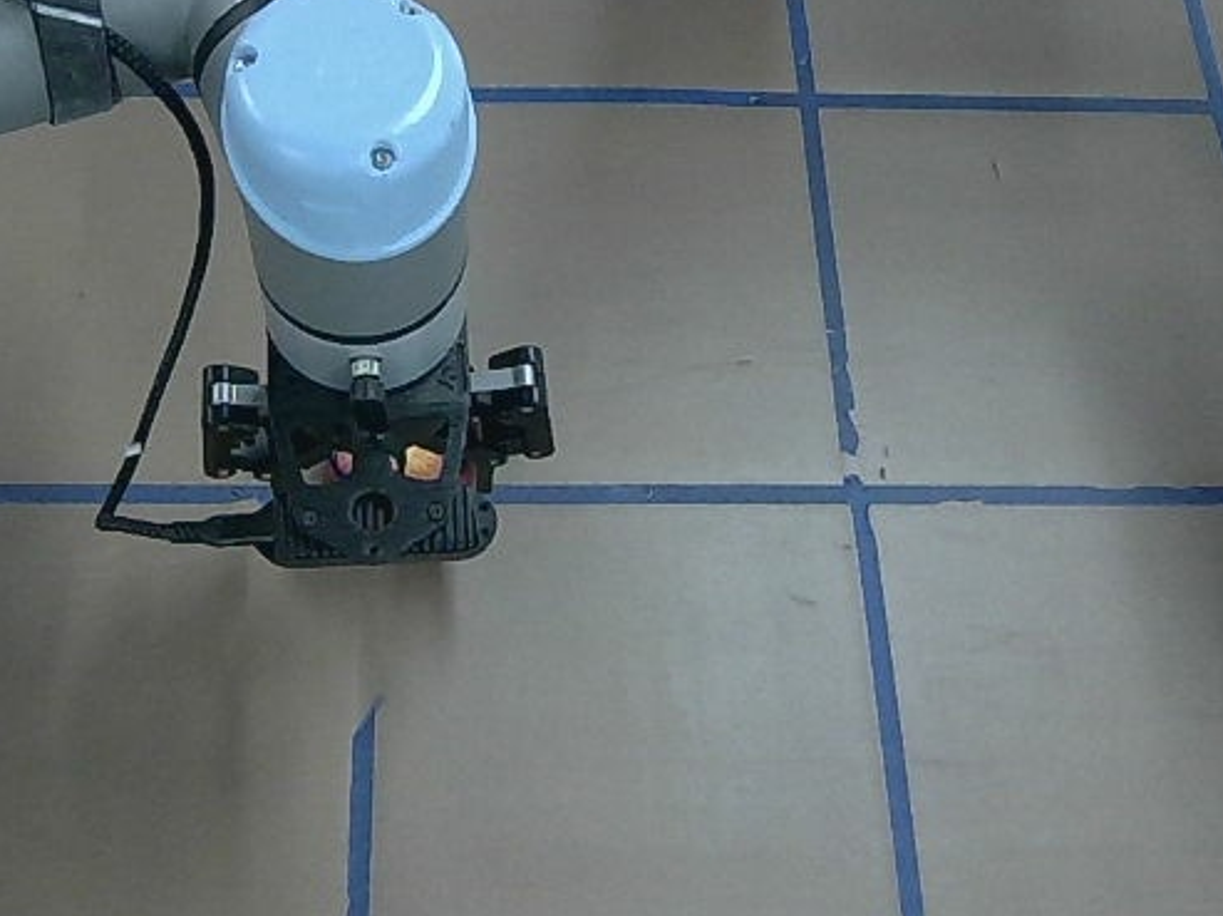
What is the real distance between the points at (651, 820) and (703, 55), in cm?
42.7
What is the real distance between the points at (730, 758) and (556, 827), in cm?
8.7
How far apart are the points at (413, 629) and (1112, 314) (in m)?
0.408
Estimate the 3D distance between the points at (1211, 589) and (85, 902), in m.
0.552
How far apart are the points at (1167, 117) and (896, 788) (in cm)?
42.4
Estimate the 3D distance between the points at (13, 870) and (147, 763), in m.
0.071
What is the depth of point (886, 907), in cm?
76.8
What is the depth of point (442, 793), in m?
0.783
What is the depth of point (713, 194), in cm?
94.8
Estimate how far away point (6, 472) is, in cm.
85.1
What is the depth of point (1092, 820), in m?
0.794
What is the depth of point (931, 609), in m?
0.836
